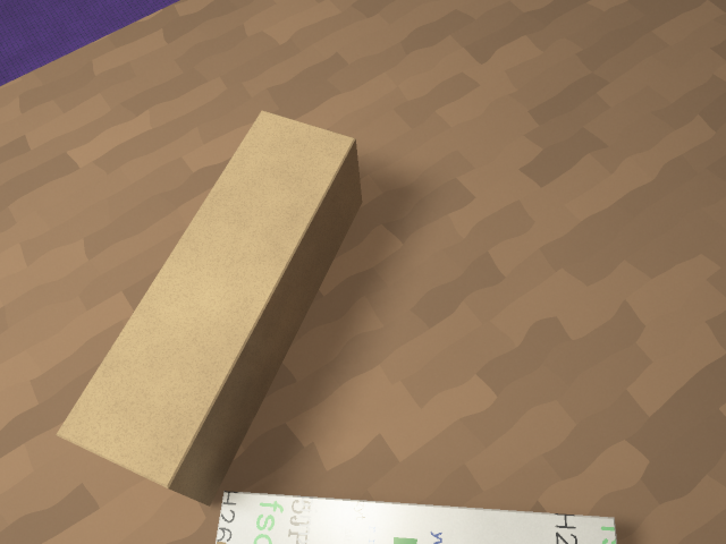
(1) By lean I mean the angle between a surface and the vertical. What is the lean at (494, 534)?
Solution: 90 degrees
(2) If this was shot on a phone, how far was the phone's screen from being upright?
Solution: 63 degrees
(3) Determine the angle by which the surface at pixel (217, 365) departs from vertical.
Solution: 90 degrees
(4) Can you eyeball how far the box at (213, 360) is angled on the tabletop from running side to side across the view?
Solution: 67 degrees
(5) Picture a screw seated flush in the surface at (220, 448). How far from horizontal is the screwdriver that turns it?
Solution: 0 degrees
